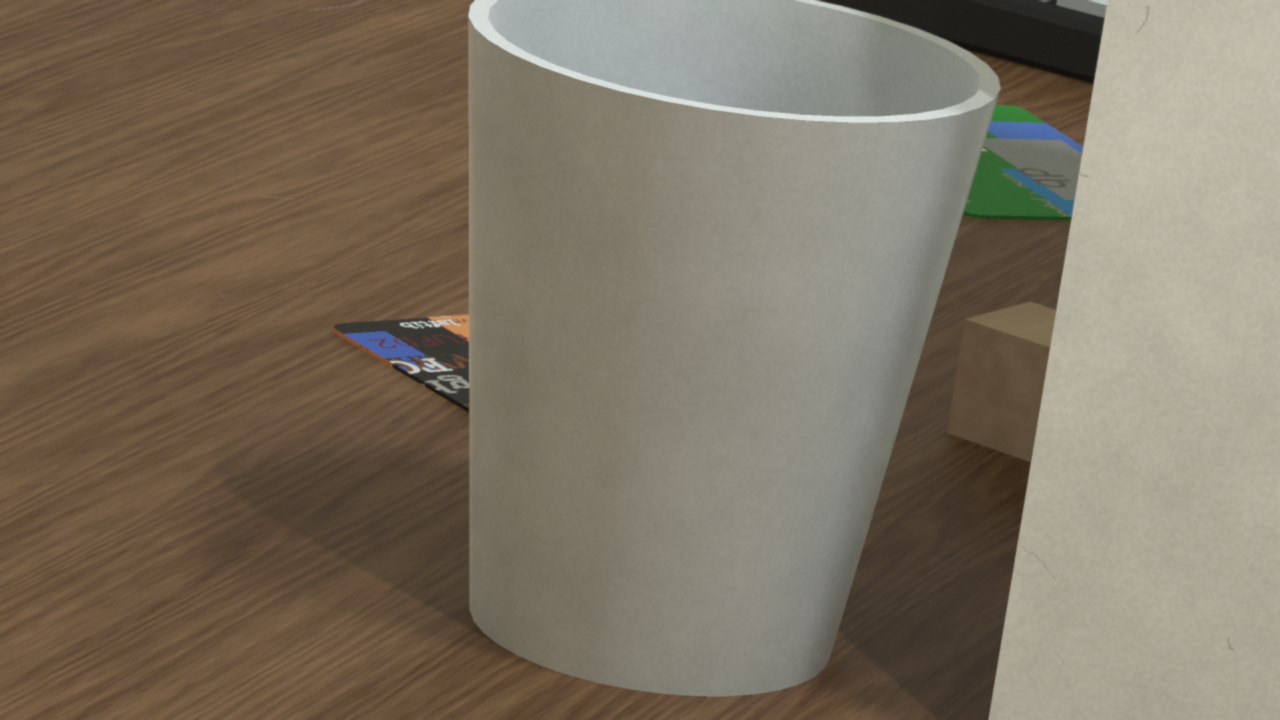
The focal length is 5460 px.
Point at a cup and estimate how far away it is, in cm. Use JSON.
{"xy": [697, 320], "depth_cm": 81.0}
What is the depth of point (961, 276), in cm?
108.6
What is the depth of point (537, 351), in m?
0.823
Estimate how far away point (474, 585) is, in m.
0.853
